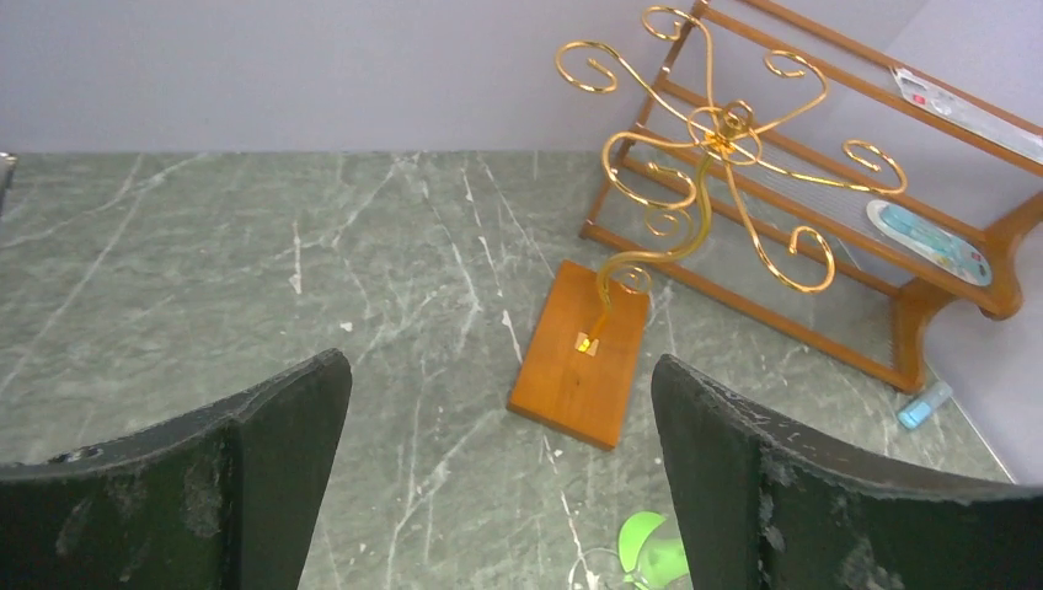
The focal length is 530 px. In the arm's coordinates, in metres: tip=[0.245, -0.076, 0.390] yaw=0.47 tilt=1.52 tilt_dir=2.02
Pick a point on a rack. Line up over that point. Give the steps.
Rack: at (713, 135)
Where the gripper would land: (398, 574)
Gap right in the picture ≈ 0.158 m
Gap up in the picture ≈ 0.232 m
Picture right, in the arm's axes = (cos(yaw), sin(yaw)) = (cos(0.47), sin(0.47)) = (0.892, 0.453)
Picture up, in the arm's axes = (-sin(yaw), cos(yaw)) = (-0.453, 0.892)
Move = gap right × picture right + gap up × picture up = 0.158 × (0.892, 0.453) + 0.232 × (-0.453, 0.892) = (0.036, 0.279) m
Target = tip + move = (0.245, -0.076) + (0.036, 0.279) = (0.281, 0.203) m
Distance to move = √(0.036² + 0.279²) = 0.281 m
Already lined up (within 0.02 m)? 0.281 ≥ 0.02, so no
